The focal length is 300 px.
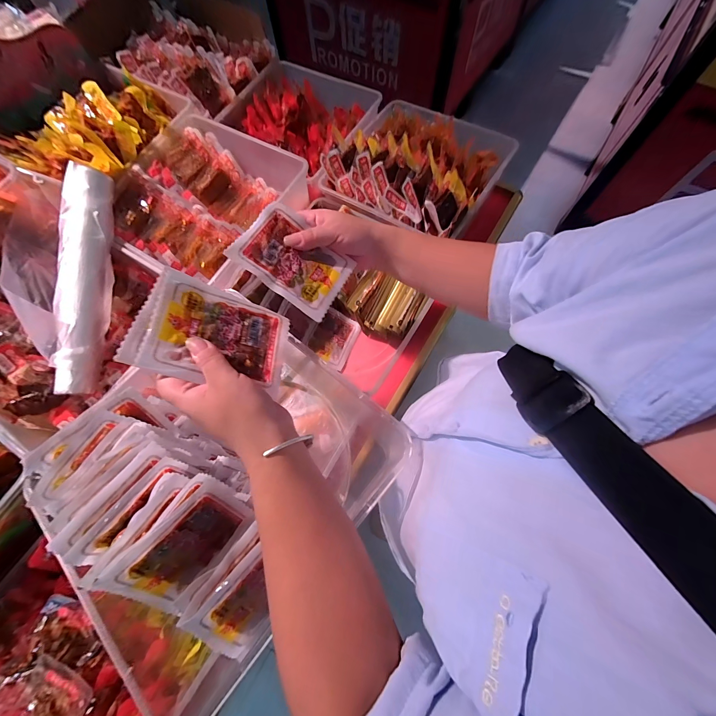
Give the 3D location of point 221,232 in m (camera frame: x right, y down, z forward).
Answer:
(-0.239, -0.219, 0.530)

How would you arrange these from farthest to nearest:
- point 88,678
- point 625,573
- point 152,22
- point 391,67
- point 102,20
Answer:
1. point 391,67
2. point 152,22
3. point 102,20
4. point 88,678
5. point 625,573

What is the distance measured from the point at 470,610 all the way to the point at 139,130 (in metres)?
0.807

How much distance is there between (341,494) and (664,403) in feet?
1.146

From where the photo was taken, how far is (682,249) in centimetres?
16.4

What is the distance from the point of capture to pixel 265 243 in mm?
310

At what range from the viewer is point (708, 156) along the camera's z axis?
100.5cm

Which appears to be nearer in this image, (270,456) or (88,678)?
(270,456)

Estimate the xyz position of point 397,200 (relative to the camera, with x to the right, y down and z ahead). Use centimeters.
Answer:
(6.8, -26.7, 51.6)

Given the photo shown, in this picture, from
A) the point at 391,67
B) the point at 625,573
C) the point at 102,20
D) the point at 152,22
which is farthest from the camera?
the point at 391,67

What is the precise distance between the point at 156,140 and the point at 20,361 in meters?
0.442

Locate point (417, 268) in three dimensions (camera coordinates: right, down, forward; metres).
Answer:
(0.069, -0.104, 0.355)

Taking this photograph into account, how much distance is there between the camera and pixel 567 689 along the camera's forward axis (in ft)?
0.418

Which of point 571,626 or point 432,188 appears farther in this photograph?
point 432,188

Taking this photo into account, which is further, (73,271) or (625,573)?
(73,271)

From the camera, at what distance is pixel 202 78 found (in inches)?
25.27

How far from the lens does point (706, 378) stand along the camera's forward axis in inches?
5.02

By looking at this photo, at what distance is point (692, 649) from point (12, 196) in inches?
31.48

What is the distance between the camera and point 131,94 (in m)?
0.530

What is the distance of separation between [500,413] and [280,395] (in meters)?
0.336

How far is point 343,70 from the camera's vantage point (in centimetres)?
162.7

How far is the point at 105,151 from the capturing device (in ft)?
1.674

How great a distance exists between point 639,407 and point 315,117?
89.3 centimetres
